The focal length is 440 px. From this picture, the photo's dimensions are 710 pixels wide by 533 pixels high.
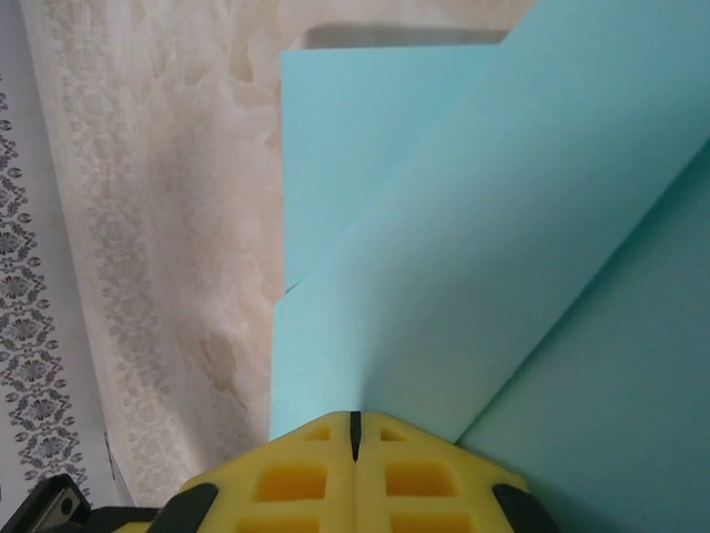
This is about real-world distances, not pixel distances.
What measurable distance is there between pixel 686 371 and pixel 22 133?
28.52 inches

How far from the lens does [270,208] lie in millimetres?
117

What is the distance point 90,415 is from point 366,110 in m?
0.729

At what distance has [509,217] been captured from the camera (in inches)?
2.42

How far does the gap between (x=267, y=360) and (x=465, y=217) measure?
0.292 ft

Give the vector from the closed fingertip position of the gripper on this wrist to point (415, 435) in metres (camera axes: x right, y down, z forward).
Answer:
(0.010, -0.006, -0.015)

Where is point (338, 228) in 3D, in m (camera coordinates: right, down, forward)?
(-0.003, -0.009, 0.092)

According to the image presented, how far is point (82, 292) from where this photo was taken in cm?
54.0

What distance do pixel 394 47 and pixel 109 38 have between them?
0.701ft

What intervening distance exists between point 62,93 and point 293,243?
1.311 feet

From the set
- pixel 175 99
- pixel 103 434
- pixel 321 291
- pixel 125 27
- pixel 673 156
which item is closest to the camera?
pixel 673 156

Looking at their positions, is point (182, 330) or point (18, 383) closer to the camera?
point (182, 330)

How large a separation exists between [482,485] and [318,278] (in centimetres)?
5.5

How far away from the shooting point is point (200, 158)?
5.91 inches

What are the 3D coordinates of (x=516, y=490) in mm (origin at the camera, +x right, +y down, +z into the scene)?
(23, 31, 61)

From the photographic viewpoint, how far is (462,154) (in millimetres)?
66

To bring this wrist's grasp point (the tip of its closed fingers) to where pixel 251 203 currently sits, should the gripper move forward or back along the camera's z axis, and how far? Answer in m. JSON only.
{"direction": "forward", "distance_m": 0.032}

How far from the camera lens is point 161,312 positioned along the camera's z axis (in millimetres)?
233

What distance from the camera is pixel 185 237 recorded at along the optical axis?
0.583 feet

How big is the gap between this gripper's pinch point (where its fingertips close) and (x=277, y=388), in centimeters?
3.8

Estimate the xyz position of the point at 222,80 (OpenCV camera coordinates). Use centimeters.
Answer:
(-3.9, -5.5, 12.6)

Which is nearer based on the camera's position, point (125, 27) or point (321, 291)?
point (321, 291)

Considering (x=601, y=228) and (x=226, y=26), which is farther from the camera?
(x=226, y=26)

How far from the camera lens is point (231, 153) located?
0.425ft

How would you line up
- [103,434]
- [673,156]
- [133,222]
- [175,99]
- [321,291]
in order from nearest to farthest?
[673,156], [321,291], [175,99], [133,222], [103,434]

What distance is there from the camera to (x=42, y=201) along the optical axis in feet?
1.912

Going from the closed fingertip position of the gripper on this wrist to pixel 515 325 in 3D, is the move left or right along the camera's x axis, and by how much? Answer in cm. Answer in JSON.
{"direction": "right", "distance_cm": 2.3}
